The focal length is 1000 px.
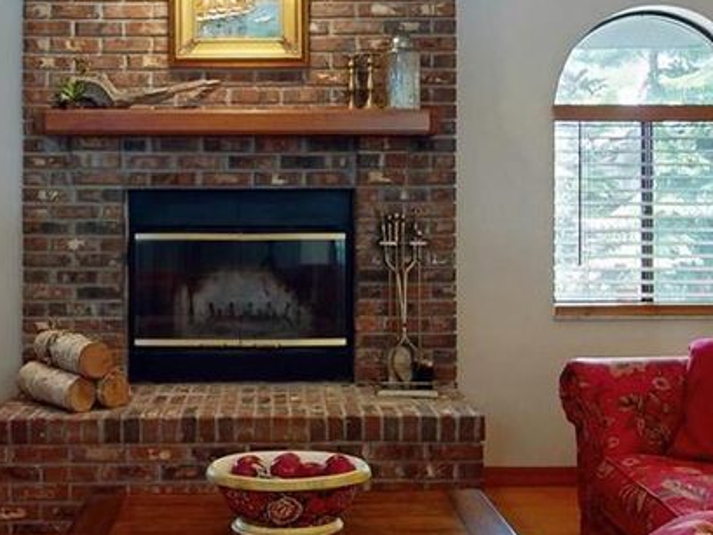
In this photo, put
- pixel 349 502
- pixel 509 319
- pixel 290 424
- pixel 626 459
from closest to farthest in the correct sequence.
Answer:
pixel 349 502, pixel 626 459, pixel 290 424, pixel 509 319

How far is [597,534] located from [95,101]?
2.49m

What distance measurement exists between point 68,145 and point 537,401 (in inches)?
92.2

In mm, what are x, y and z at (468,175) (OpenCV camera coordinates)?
(481, -413, 4498)

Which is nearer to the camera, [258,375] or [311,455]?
[311,455]

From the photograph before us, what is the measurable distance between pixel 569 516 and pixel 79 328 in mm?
2134

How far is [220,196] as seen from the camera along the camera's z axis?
435 cm

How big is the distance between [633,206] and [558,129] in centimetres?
50

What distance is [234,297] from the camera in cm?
443

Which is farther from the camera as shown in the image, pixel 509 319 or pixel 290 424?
pixel 509 319

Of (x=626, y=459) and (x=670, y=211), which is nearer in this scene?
(x=626, y=459)

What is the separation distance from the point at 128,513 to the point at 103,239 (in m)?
1.91

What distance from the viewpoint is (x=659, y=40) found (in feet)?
15.5

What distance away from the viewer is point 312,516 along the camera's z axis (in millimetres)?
2407

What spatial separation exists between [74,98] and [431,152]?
1.54 meters

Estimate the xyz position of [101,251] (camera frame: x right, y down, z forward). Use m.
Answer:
(-1.10, -0.07, 4.24)

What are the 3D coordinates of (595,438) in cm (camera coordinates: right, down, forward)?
(69, 50, 309)

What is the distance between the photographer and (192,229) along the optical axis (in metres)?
4.34

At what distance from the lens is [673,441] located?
3.08m

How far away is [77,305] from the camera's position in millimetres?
4233

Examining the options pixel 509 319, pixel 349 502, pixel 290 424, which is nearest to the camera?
pixel 349 502

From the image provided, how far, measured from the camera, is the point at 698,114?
15.4ft

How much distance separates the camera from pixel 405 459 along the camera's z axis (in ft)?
12.9
